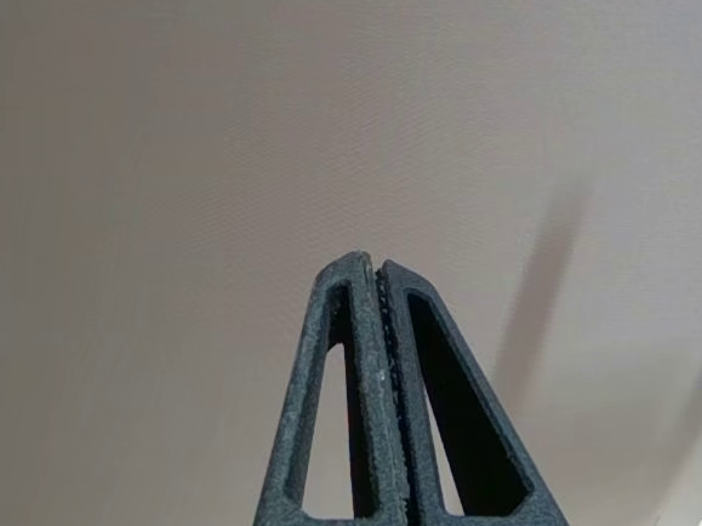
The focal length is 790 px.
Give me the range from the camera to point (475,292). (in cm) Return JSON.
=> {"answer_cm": 53.6}
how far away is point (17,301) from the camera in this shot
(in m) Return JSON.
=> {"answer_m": 0.475}
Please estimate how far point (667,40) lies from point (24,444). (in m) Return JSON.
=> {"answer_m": 0.492}
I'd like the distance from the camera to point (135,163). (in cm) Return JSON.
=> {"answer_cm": 43.5}
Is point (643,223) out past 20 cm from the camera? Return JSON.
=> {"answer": true}
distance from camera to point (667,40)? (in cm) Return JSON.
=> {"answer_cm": 45.1}
